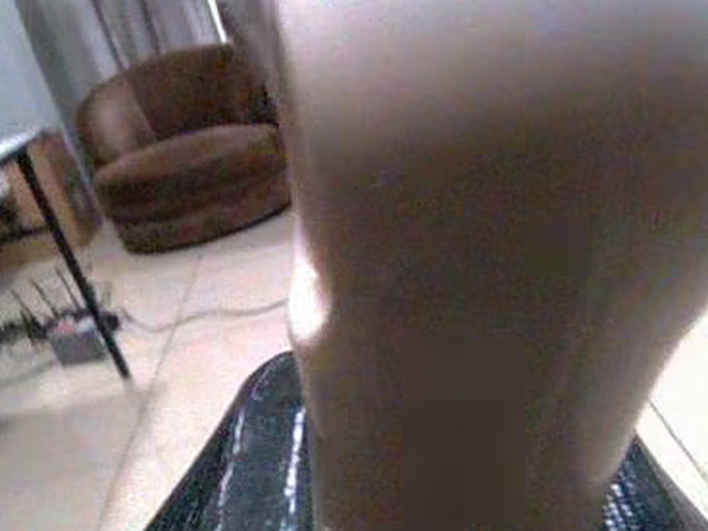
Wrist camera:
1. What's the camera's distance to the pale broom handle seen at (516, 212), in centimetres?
around 5.6 cm
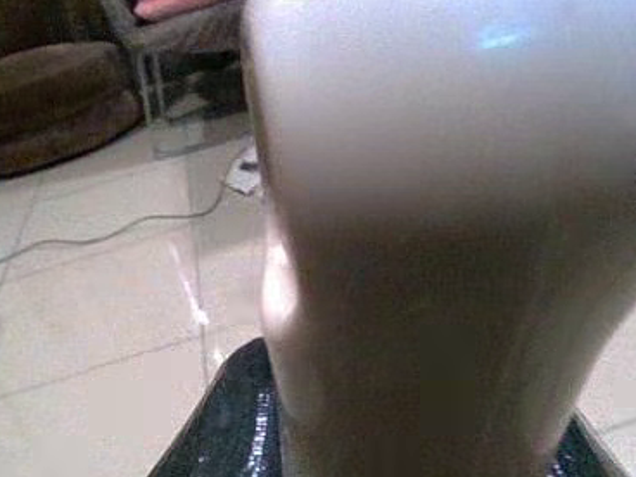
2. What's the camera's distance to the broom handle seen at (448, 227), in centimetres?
around 5.0 cm
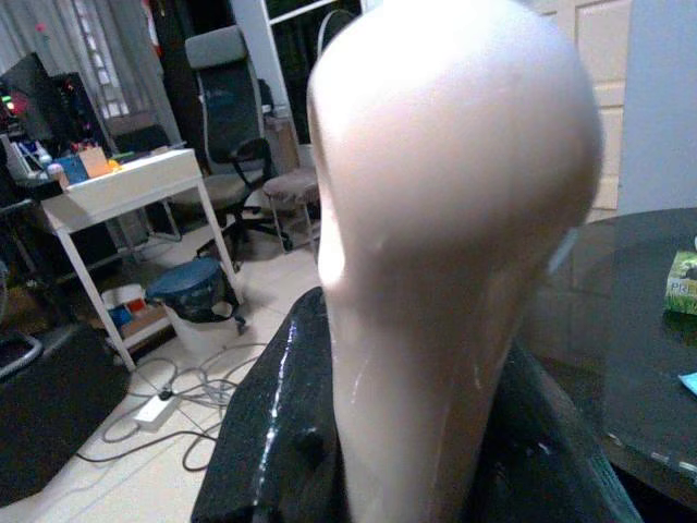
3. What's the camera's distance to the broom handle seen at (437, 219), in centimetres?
around 4.7 cm
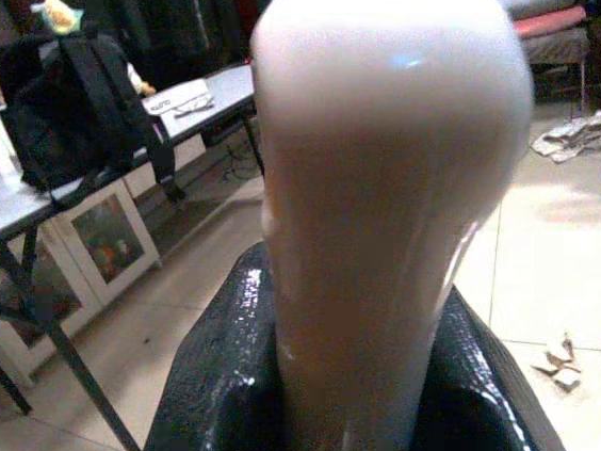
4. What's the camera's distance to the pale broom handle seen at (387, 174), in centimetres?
around 5.9 cm
